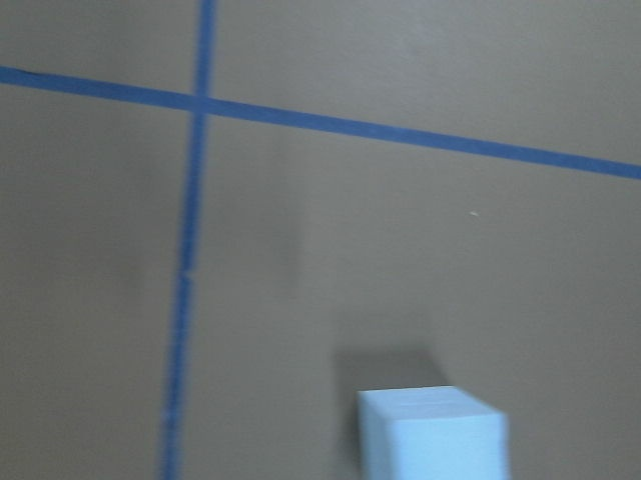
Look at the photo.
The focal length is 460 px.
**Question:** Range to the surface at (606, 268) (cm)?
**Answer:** Approximately 34 cm.

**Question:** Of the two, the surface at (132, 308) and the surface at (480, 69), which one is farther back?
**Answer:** That's the surface at (480, 69).

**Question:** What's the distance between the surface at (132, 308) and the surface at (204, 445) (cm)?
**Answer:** 10 cm or so.

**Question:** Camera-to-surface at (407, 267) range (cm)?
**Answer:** I'd estimate 31 cm.

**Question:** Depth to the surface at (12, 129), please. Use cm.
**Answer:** It's about 28 cm away.

